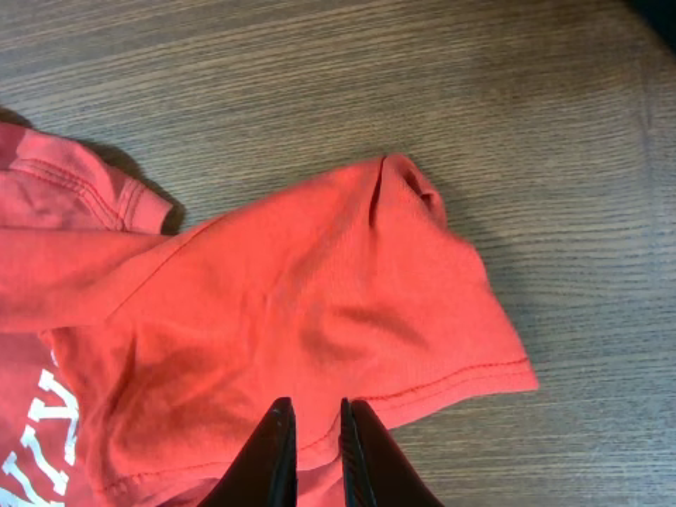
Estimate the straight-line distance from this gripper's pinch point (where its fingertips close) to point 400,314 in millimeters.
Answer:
95

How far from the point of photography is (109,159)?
22.0cm

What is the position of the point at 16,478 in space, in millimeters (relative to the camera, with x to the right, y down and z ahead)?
(-147, 103, 204)

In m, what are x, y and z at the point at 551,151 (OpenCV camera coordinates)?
(0.094, -0.045, 0.203)

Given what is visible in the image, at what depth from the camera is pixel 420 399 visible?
18.5 centimetres

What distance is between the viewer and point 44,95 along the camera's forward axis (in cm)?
22.1

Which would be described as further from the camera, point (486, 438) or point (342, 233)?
point (486, 438)

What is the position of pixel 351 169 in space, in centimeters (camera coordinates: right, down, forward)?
(0.6, -3.6, 19.9)

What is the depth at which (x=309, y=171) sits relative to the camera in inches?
8.35

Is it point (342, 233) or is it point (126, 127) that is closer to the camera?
point (342, 233)

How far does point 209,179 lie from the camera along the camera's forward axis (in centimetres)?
21.6

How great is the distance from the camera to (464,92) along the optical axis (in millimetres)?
205

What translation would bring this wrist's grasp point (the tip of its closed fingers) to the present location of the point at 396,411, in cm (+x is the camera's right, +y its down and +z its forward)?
(2.6, 3.1, 9.4)

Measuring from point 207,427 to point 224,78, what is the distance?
0.158 m

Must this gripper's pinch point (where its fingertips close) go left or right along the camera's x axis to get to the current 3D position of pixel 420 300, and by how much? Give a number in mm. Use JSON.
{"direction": "right", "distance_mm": 35}

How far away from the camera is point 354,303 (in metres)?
0.187

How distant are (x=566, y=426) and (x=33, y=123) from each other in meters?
0.293

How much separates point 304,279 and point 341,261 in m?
0.017

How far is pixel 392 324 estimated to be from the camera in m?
0.184

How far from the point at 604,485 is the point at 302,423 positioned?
14.0 centimetres

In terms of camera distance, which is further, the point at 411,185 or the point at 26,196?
the point at 26,196

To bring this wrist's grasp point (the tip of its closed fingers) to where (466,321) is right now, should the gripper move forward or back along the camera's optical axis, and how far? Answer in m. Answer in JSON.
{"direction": "forward", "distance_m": 0.084}

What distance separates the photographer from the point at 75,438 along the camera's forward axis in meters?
0.201

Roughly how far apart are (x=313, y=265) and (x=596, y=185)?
0.129 metres

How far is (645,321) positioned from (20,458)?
289 millimetres
